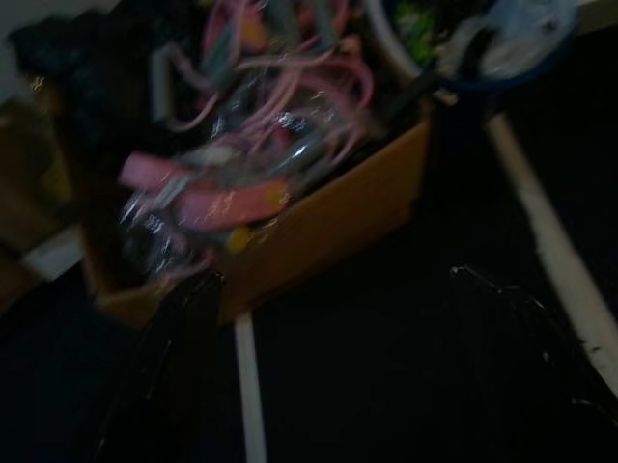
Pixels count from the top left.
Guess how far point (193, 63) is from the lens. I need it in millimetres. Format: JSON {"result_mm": 554}
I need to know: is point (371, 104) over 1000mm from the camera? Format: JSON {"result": false}
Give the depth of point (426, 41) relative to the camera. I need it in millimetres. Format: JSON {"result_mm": 591}
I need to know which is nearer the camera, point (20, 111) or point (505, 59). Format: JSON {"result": "point (505, 59)"}
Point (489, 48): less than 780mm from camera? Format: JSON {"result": true}
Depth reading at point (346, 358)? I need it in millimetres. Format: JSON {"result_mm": 734}
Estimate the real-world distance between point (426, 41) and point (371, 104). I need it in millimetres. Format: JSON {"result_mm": 139}
